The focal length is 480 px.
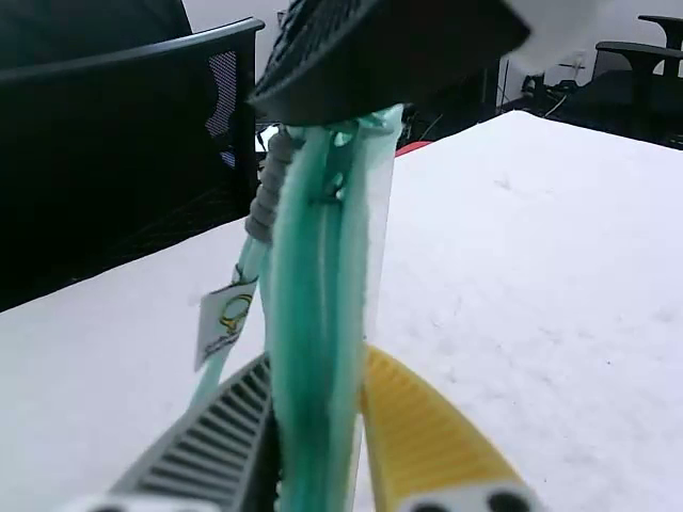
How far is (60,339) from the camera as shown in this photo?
39.8cm

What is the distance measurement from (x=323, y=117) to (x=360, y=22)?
0.090 feet

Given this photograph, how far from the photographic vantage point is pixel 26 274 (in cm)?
67.6

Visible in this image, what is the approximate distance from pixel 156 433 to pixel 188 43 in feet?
1.55

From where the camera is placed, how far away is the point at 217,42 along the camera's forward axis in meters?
0.62

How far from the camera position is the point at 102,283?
458 millimetres

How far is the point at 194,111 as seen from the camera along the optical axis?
670 millimetres

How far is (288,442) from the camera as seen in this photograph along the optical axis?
110 millimetres

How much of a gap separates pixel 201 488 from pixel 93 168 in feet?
2.08

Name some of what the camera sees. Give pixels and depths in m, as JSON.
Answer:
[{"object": "pouch", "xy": [315, 309], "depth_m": 0.112}]

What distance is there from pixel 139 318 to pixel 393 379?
0.34 metres

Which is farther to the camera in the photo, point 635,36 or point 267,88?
point 635,36

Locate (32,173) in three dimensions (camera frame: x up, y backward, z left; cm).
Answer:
(9.9, -58.0, 37.2)

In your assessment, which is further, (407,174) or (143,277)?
(407,174)

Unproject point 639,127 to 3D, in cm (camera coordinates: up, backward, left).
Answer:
(39.2, -147.6, -90.7)

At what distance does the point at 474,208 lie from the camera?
1.666ft

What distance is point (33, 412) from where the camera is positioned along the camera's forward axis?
338mm

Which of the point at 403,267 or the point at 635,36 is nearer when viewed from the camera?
the point at 403,267
